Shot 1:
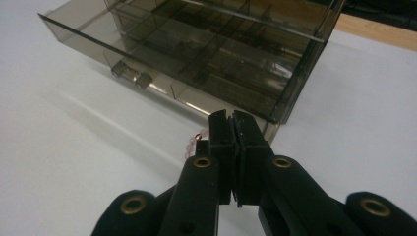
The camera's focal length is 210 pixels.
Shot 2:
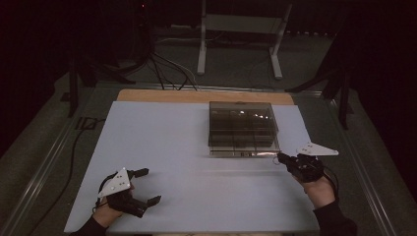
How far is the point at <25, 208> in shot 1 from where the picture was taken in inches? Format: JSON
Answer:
{"result_in": 7.3}
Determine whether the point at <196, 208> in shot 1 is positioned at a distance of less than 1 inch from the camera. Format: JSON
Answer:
{"result": false}
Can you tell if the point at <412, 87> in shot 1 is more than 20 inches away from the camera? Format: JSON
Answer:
{"result": false}
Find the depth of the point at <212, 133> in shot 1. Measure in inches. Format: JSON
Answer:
{"result_in": 3.4}
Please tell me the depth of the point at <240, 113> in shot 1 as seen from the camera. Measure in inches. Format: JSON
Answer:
{"result_in": 4.1}
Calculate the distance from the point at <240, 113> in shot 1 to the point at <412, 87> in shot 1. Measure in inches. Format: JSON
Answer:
{"result_in": 11.4}
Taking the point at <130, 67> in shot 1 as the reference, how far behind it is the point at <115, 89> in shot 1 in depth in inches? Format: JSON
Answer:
{"result_in": 4.1}
